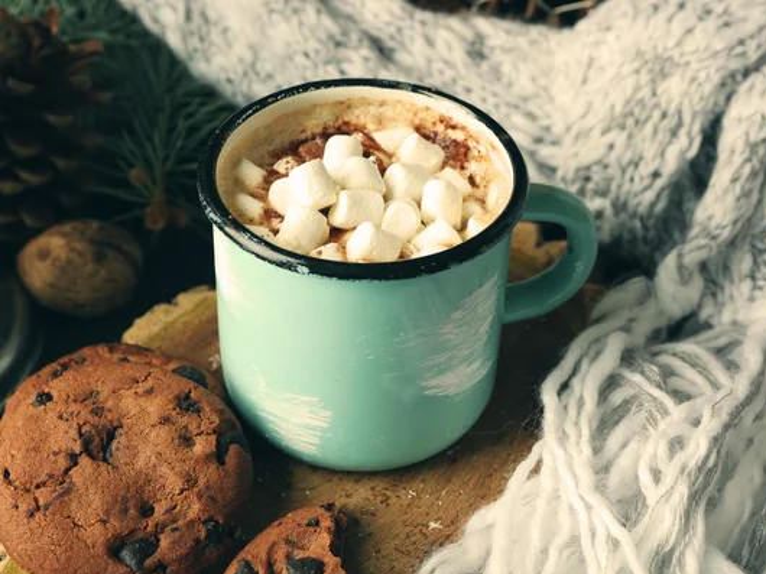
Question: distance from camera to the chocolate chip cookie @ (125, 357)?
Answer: The camera sees the chocolate chip cookie @ (125, 357) at a depth of 43.9 cm.

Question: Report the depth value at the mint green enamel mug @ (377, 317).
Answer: The depth at the mint green enamel mug @ (377, 317) is 38.9 cm.

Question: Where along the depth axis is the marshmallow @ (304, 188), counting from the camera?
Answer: The camera's distance to the marshmallow @ (304, 188) comes out to 40.8 cm.

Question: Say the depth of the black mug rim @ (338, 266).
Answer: The camera is separated from the black mug rim @ (338, 266) by 37.8 cm.

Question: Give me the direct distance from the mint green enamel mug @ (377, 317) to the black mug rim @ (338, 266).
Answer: The 3D distance between the mint green enamel mug @ (377, 317) and the black mug rim @ (338, 266) comes to 1.9 cm.

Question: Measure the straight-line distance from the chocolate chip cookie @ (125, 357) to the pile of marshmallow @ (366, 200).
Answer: Measured in 3D, the distance from the chocolate chip cookie @ (125, 357) to the pile of marshmallow @ (366, 200) is 8.5 cm.

